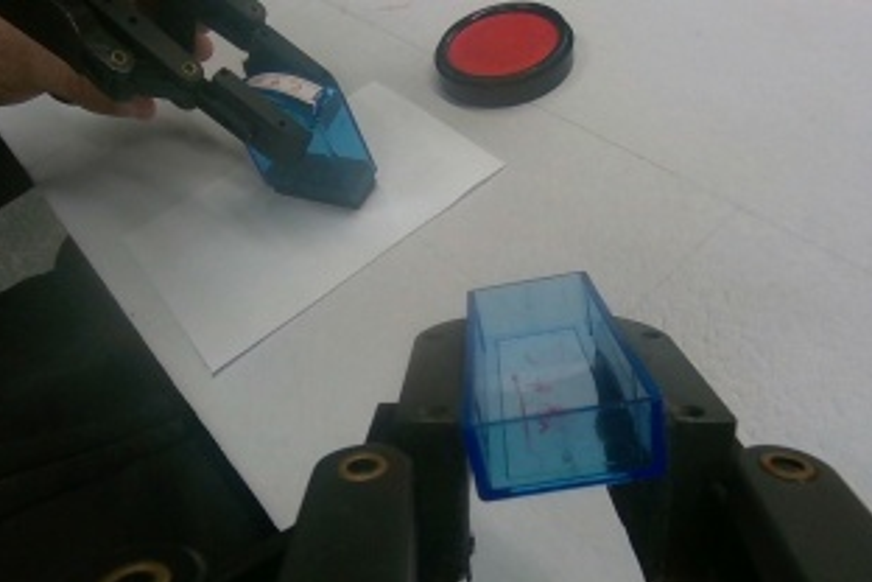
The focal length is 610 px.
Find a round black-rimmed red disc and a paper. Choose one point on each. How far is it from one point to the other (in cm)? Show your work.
Round black-rimmed red disc: pixel (507, 48), depth ≈ 29.6 cm
Paper: pixel (241, 256), depth ≈ 26.2 cm
Difference across the image ≈ 15.7 cm
Depth difference = 29.6 - 26.2 = 3.4 cm
Total distance = √(difference across the image² + depth difference²) = √(15.7² + 3.4²) = 16.1 cm
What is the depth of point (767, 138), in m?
0.25
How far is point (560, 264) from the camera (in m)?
0.23
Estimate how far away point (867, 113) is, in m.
0.25
